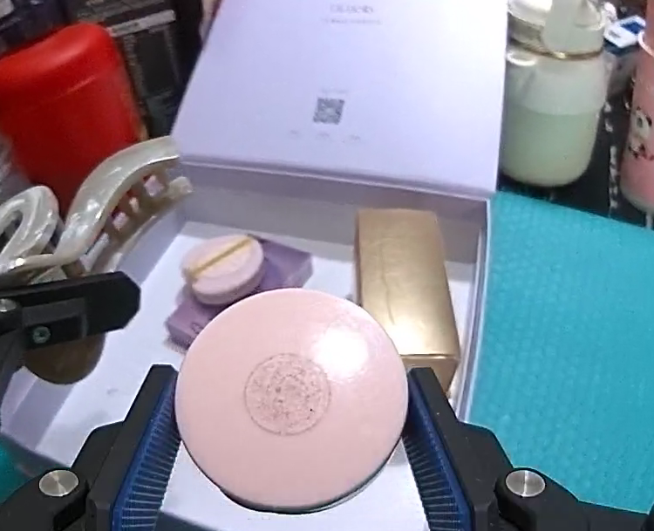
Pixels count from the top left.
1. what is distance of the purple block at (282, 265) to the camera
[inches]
About 13.2 inches.
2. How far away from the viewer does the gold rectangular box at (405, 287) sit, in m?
About 0.257 metres.
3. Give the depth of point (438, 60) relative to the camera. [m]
About 0.334 metres.
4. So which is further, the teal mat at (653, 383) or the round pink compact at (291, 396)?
The teal mat.
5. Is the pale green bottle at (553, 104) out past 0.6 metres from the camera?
No.
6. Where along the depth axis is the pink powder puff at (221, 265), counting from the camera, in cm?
About 31.9 centimetres.
